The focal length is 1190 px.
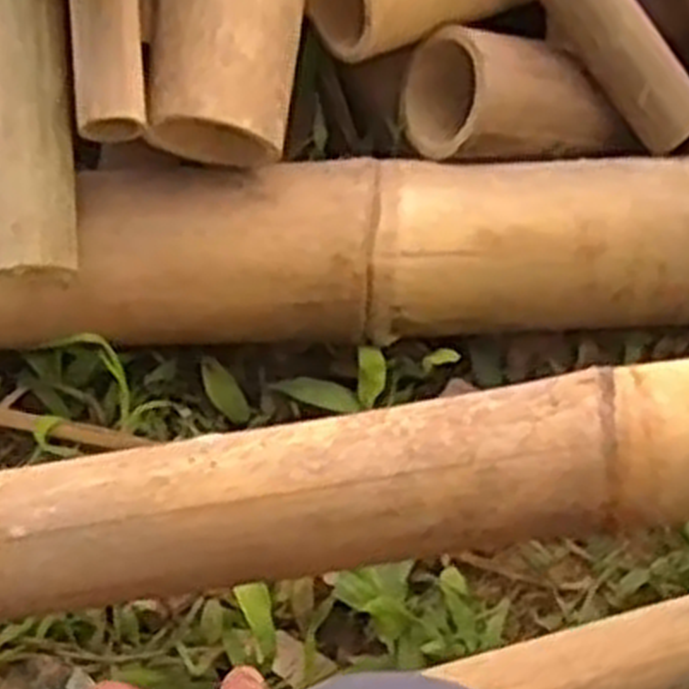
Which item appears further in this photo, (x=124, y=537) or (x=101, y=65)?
(x=101, y=65)

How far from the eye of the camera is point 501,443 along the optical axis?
45.6 cm

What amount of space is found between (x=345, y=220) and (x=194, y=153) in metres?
0.08

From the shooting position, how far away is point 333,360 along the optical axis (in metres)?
0.64

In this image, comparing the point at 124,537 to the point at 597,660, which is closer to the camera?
the point at 597,660

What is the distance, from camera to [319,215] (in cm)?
56.9

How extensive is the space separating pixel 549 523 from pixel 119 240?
9.39 inches

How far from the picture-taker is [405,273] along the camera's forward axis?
0.57m

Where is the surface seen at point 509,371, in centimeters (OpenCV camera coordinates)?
(8.7, 1.5, 63.8)

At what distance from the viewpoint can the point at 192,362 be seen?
0.62 m

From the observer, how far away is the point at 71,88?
21.04 inches

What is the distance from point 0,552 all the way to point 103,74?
210 millimetres

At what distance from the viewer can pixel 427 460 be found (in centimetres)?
45.8

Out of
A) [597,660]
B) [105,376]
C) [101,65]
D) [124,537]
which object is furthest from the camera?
[105,376]

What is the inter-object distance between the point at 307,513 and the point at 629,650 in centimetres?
13.9

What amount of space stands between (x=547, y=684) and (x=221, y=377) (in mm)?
296

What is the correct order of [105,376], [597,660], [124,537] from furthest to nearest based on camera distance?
[105,376] → [124,537] → [597,660]

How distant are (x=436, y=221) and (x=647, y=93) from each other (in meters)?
0.12

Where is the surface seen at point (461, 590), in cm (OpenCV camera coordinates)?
(6.0, 12.6, 60.0)

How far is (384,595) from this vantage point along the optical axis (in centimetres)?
57.2

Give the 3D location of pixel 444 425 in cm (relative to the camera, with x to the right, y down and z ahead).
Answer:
(3.9, 3.2, 46.5)

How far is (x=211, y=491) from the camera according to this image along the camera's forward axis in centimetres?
46.2

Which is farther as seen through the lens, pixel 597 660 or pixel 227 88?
pixel 227 88
